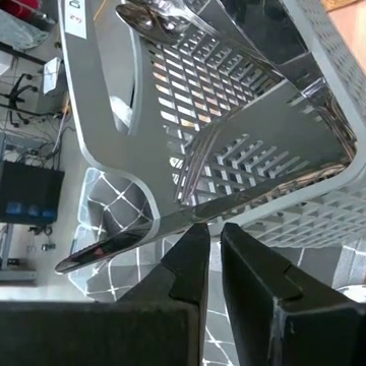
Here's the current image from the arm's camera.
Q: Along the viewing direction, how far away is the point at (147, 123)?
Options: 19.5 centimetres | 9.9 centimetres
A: 19.5 centimetres
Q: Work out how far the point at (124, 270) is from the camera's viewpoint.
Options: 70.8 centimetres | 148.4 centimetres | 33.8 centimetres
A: 33.8 centimetres
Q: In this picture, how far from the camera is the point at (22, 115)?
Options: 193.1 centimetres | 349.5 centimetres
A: 349.5 centimetres
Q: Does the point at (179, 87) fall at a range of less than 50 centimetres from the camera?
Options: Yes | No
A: Yes
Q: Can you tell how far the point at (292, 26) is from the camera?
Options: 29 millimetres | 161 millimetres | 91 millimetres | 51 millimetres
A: 161 millimetres
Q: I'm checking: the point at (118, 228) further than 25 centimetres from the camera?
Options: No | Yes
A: Yes
